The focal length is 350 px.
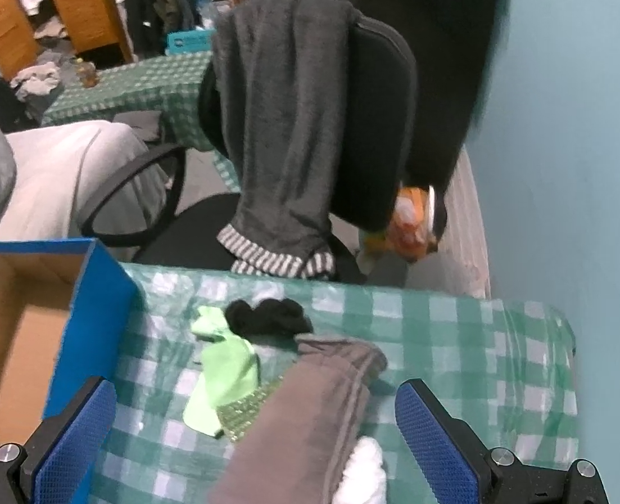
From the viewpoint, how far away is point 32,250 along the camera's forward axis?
13.24 inches

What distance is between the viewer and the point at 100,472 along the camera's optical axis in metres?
0.27

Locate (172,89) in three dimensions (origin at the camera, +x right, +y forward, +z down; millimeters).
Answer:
(-583, 1356, -748)

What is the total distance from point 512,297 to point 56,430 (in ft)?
2.41

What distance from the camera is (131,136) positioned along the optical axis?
1.16 metres

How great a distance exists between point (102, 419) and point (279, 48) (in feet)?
1.88

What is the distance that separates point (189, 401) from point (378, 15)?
89.6cm

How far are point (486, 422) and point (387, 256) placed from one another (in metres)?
0.28

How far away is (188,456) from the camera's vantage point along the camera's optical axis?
0.970 feet

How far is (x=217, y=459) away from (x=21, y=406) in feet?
0.94

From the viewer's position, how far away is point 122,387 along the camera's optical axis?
0.33 m

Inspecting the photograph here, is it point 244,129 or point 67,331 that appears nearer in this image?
point 67,331

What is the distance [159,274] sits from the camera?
1.371 ft

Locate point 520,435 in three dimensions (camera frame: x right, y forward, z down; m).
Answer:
(0.247, 0.297, 0.192)

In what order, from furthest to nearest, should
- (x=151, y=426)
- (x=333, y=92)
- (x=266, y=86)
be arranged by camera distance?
1. (x=266, y=86)
2. (x=333, y=92)
3. (x=151, y=426)

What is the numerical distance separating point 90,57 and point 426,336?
2.67 m

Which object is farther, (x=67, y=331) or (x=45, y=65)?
(x=45, y=65)

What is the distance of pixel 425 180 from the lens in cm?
113.9

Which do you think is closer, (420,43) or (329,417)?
(329,417)

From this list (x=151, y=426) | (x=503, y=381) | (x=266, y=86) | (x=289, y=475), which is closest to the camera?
(x=289, y=475)

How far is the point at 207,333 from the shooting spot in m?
0.35

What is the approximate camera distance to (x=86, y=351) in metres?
0.29

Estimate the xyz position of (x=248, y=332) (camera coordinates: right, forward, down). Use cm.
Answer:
(-6.5, 35.9, 8.5)
